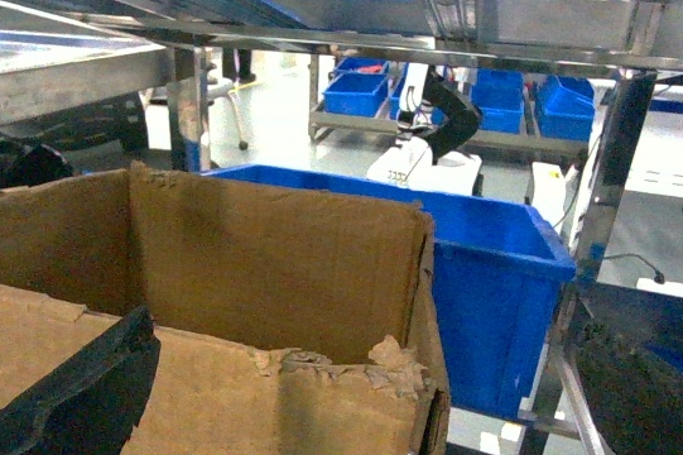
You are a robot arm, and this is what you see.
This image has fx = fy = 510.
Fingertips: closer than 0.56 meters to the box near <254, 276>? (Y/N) Y
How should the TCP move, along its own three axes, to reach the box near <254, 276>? left: 0.082 meters, down: 0.249 meters, forward: 0.339 meters
